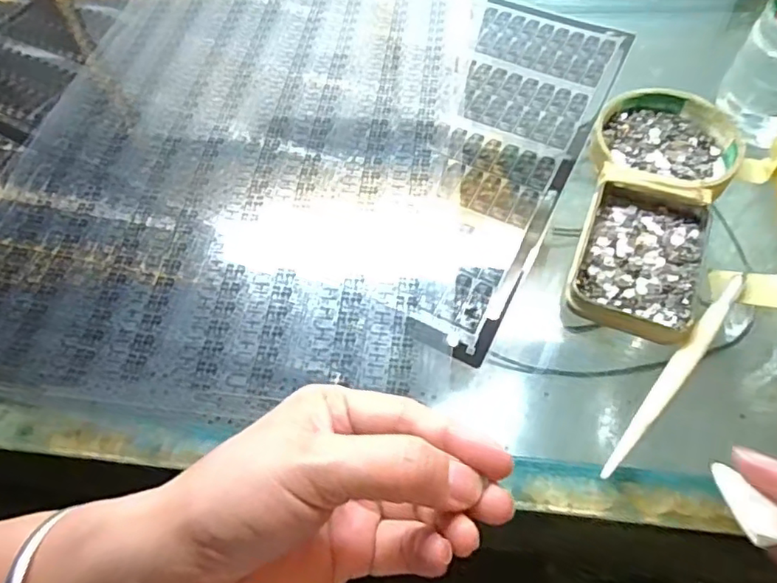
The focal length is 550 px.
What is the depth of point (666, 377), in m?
0.262
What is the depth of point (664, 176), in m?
0.332
